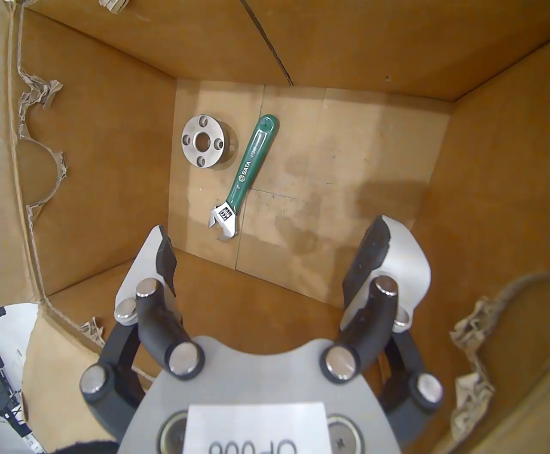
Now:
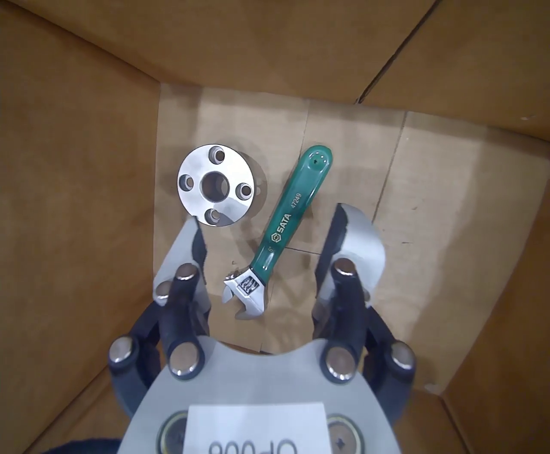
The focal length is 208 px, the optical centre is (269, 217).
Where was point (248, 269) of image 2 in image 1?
[225, 202]
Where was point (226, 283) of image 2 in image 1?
[211, 212]
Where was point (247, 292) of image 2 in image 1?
[224, 219]
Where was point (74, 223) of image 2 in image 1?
[122, 157]
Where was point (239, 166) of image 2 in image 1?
[215, 127]
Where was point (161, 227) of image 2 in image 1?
[175, 174]
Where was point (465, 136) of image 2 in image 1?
[368, 102]
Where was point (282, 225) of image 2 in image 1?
[245, 169]
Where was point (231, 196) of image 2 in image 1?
[211, 147]
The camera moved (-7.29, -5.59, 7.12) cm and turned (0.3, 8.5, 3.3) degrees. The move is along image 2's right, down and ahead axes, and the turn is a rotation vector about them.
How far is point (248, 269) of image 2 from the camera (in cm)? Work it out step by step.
In image 1: (225, 202)
Lens distortion: small
Corrected for the turn = (225, 202) rotated by (-0.3, -8.5, -3.3) degrees = (191, 206)
Parallax in y = 206 - 269 = -63 px
Pixels from centre = 206 - 217 = -11 px
Depth = (focal length * move down - pixels from centre * move ahead) / parallax = (208 * (-5.59) - (-11) * 7.12) / (-63) = (-1162.72 - (-78.32)) / (-63) = -1084.4 / (-63) = 17.2 cm
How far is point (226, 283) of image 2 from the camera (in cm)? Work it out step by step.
In image 1: (211, 212)
Lens distortion: small
Corrected for the turn = (211, 212) rotated by (-0.3, -8.5, -3.3) degrees = (176, 217)
Parallax in y = 217 - 283 = -66 px
Pixels from centre = 217 - 217 = 0 px
Depth = (focal length * move down - pixels from centre * move ahead) / parallax = (208 * (-5.59) - 0 * 7.12) / (-66) = (-1162.72 - 0) / (-66) = -1162.72 / (-66) = 17.6 cm
